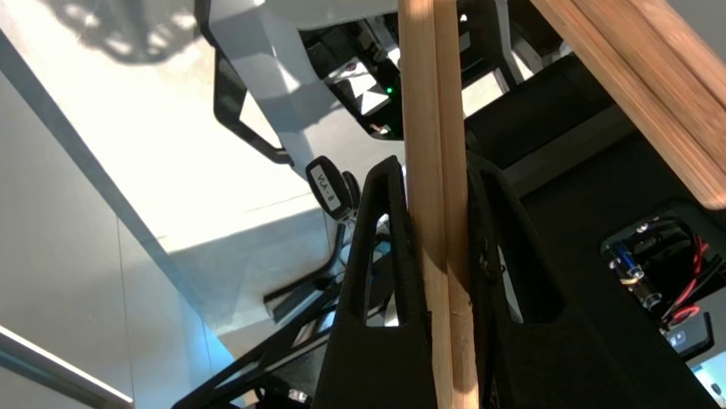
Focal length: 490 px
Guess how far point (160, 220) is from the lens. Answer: 98.4 cm.
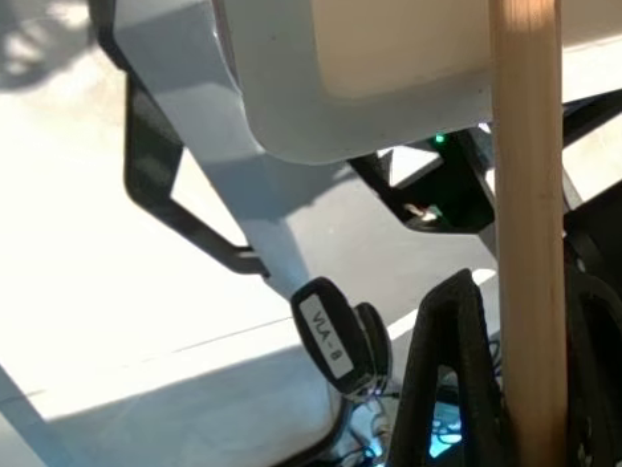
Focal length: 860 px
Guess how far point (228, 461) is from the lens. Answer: 131.1 cm.
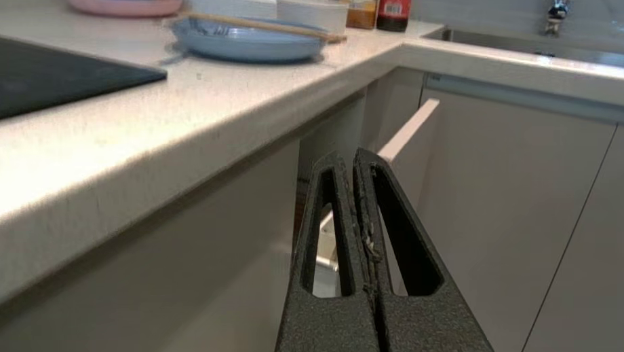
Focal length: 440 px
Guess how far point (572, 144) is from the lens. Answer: 72.8 cm.
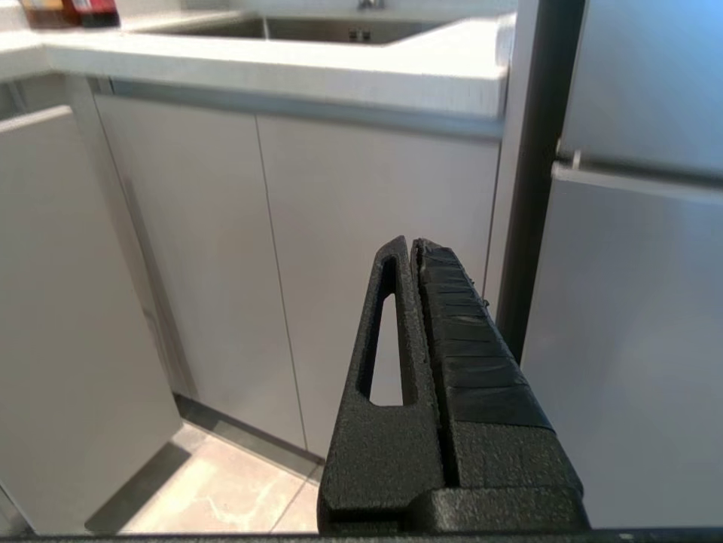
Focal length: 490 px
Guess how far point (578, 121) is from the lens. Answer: 36.4 cm.
